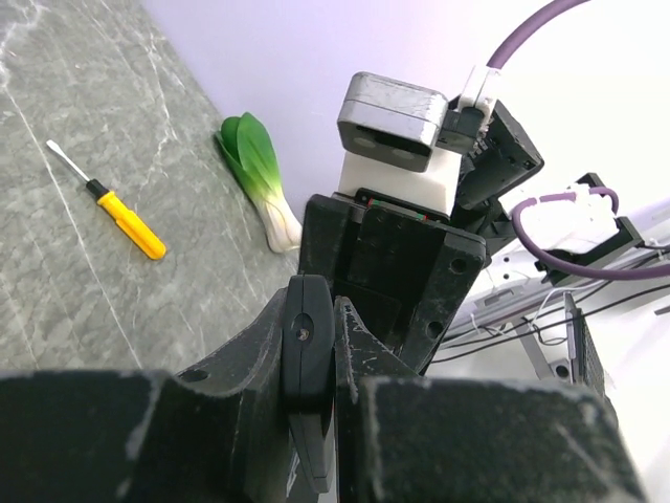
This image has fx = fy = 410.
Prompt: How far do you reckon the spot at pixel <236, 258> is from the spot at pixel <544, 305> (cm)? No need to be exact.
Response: about 60 cm

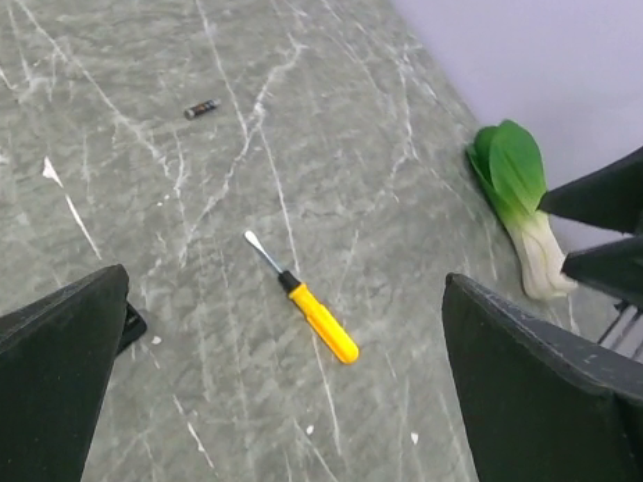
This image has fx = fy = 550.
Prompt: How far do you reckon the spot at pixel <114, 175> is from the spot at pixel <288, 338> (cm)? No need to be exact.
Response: about 20 cm

